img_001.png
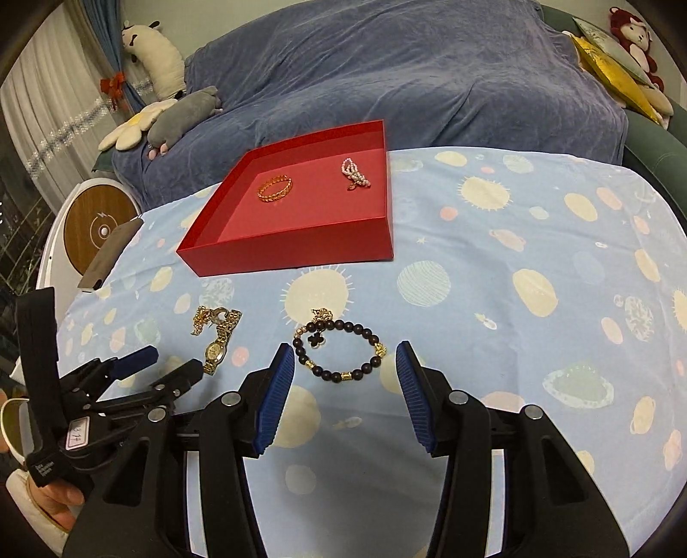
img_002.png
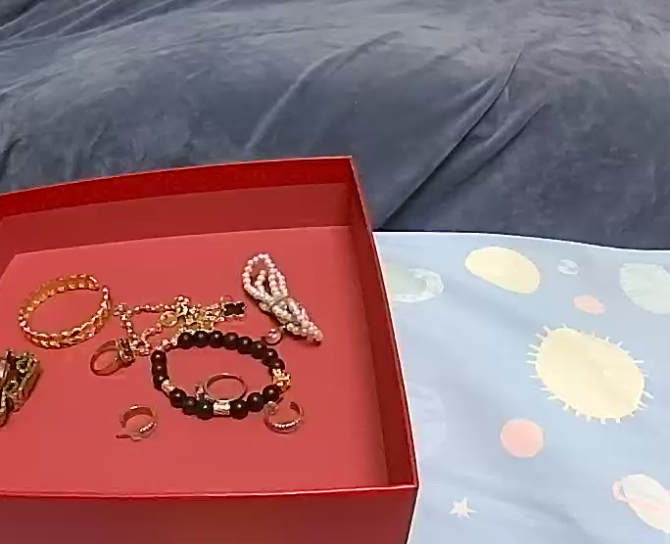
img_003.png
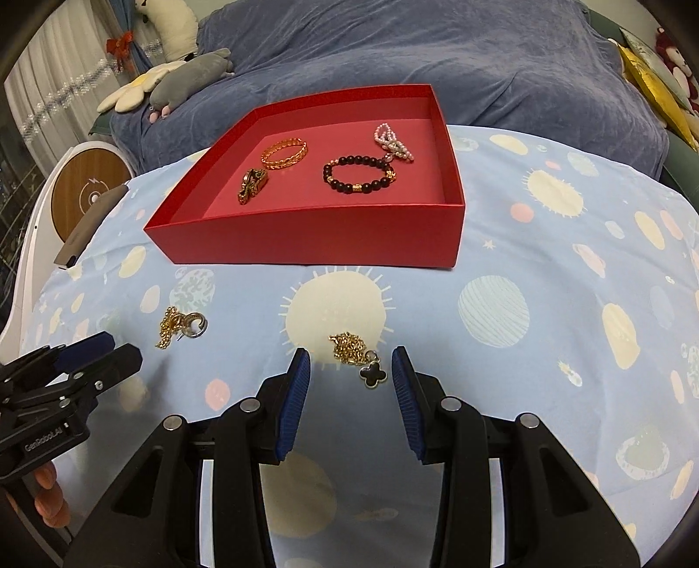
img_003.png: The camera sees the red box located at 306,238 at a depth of 16cm.
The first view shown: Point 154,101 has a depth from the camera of 117cm.
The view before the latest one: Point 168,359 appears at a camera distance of 29cm.
